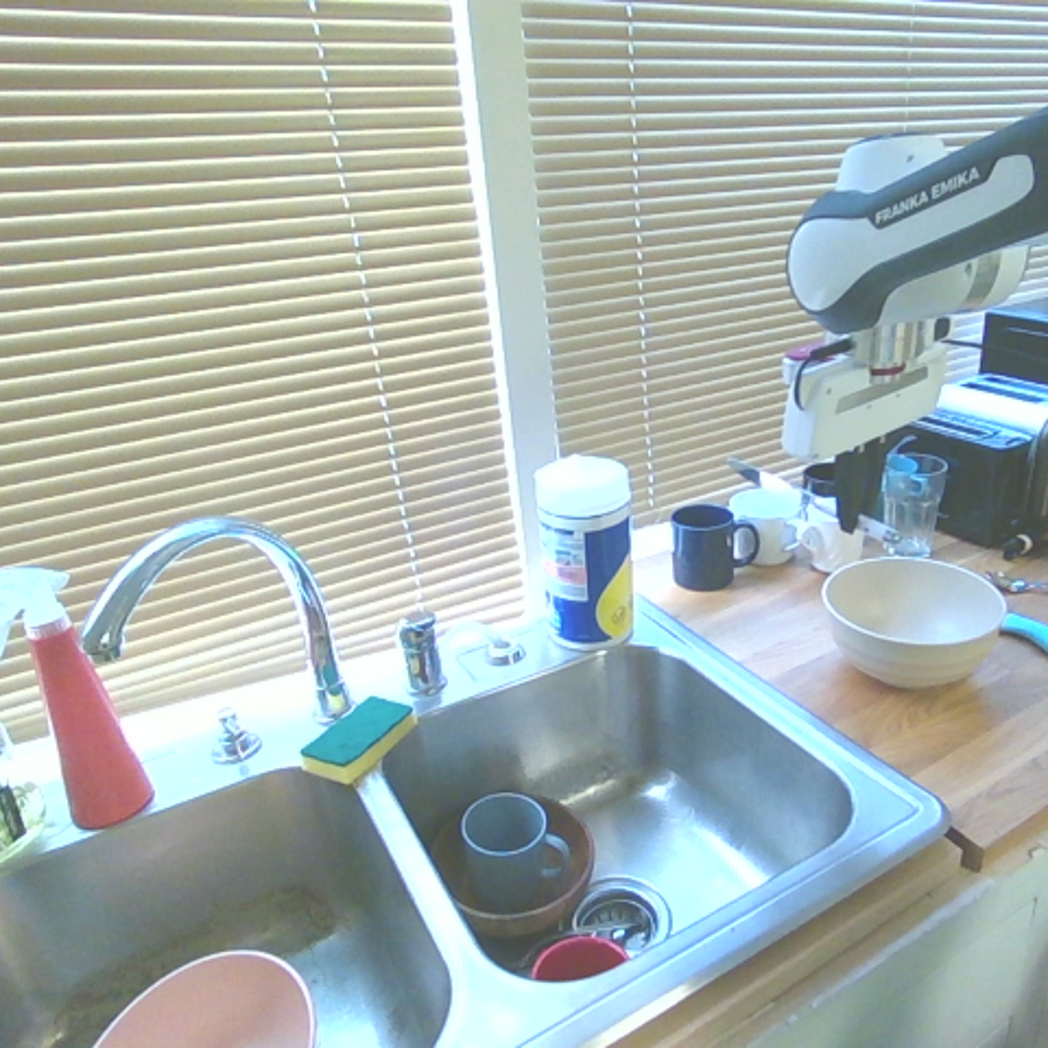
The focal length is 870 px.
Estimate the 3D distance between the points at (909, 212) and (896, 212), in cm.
1.0
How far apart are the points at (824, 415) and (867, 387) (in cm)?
6.2
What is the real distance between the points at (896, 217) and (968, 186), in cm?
5.4
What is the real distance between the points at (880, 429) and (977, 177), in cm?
32.8
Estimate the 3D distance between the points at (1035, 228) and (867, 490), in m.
0.379
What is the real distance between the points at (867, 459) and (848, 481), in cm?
2.9
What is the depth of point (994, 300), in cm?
64.2
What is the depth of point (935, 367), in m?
0.812
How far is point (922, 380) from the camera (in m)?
0.808
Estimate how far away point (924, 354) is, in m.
0.776
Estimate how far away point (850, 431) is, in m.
0.762
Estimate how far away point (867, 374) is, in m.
0.749
